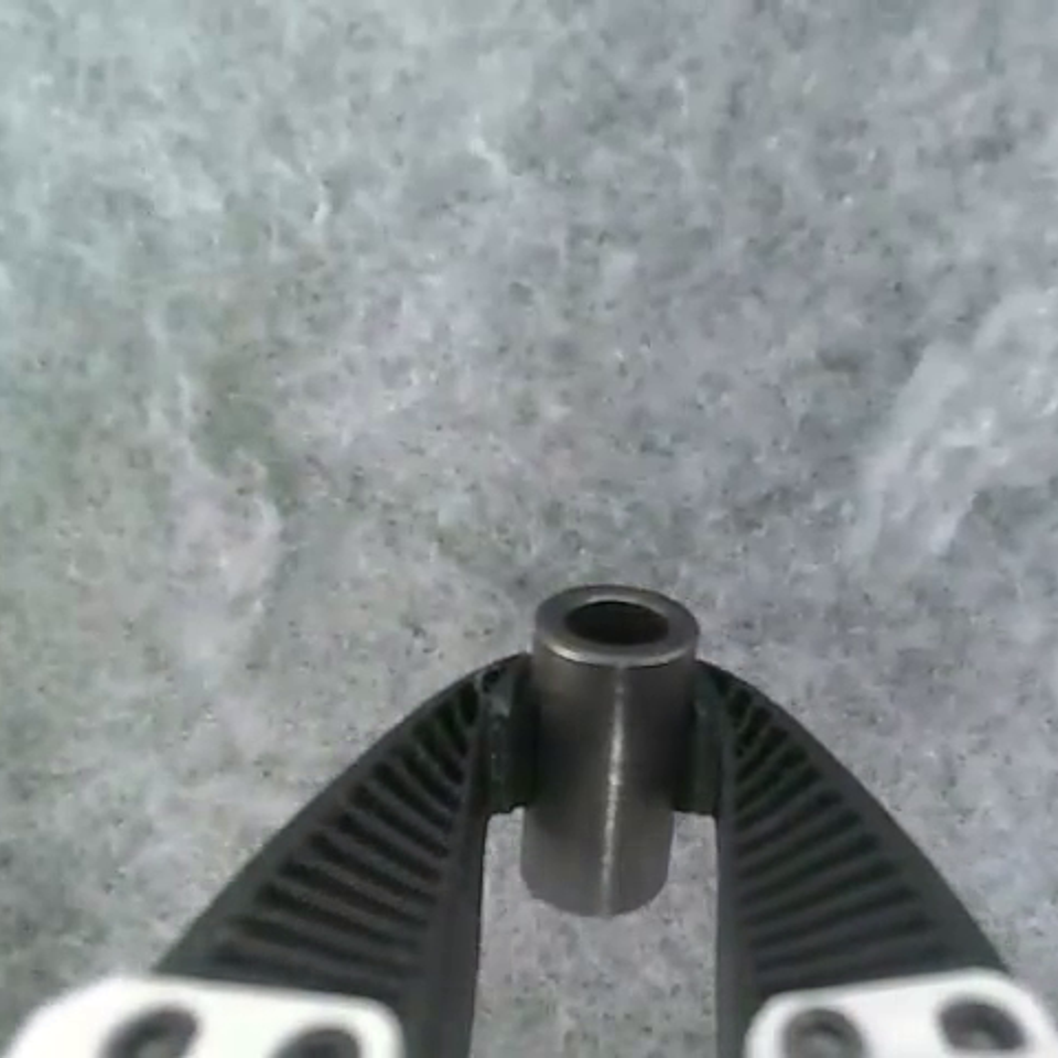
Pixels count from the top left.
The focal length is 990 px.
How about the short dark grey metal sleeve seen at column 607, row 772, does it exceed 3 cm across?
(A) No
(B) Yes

A

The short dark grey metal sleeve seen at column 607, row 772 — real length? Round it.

4 cm

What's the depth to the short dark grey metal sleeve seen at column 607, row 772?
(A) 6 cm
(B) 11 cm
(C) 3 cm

B

